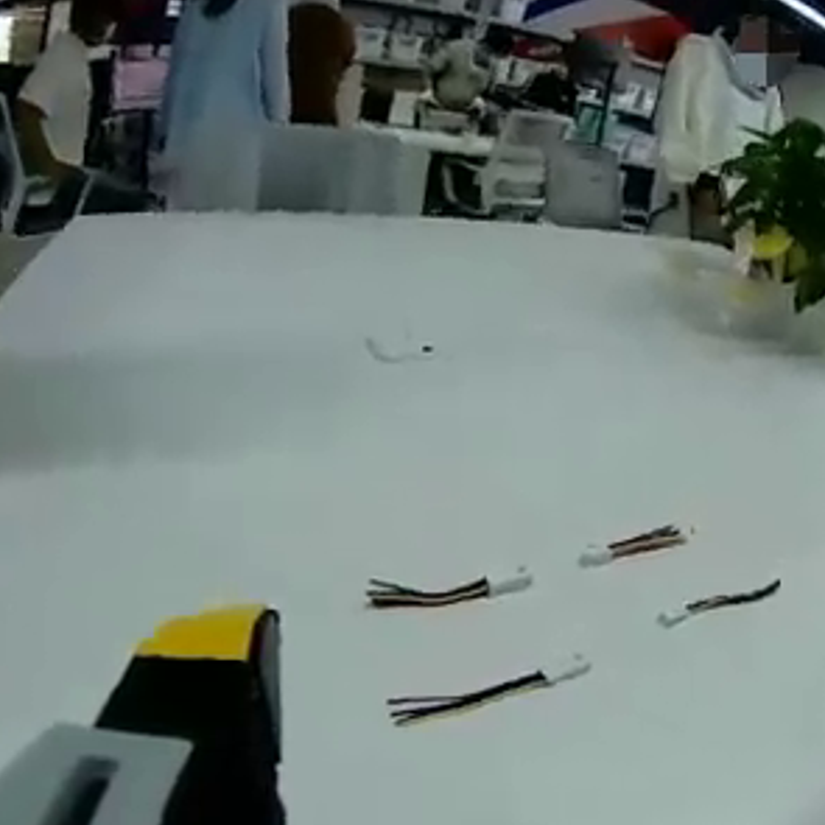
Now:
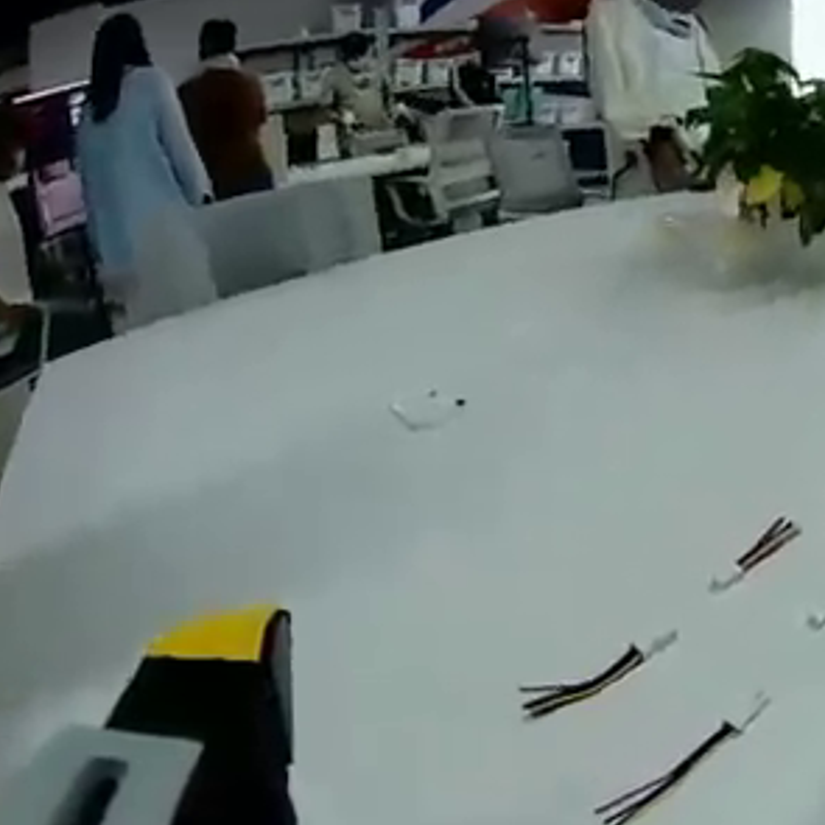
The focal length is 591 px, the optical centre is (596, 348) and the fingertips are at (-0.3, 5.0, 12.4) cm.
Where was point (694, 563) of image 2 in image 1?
[574, 535]
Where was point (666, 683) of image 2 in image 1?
[501, 621]
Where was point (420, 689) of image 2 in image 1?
[287, 555]
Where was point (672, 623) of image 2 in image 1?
[530, 571]
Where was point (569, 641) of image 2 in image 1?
[432, 558]
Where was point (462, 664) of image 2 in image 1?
[332, 546]
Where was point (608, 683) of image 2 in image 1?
[449, 601]
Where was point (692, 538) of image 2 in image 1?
[581, 515]
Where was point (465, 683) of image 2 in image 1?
[321, 562]
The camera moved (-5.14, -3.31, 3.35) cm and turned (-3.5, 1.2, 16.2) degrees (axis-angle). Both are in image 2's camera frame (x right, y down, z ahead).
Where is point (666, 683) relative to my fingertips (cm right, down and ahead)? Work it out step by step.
Match in image 1: (501, 621)
Lens distortion: too large to triangulate
Estimated depth ≈ 26.5 cm
Right of the camera ≈ 3.6 cm
Down from the camera ≈ 17.1 cm
From the fingertips = (right, down, depth) - fingertips = (3.6, 17.1, 26.5) - (-0.3, 5.0, 12.4) = (3.9, 12.1, 14.1) cm
If I closed now, would that point be between the fingertips? no
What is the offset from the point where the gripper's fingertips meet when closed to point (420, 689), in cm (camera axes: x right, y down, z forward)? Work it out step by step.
Match in image 1: (287, 555)
Lens distortion: too large to triangulate
Estimated depth ≈ 26.2 cm
Right of the camera ≈ -9.2 cm
Down from the camera ≈ 17.8 cm
From the fingertips = (right, down, depth) - fingertips = (-9.2, 17.8, 26.2) - (-0.3, 5.0, 12.4) = (-8.9, 12.8, 13.8) cm
If I closed now, would that point be between the fingertips? no
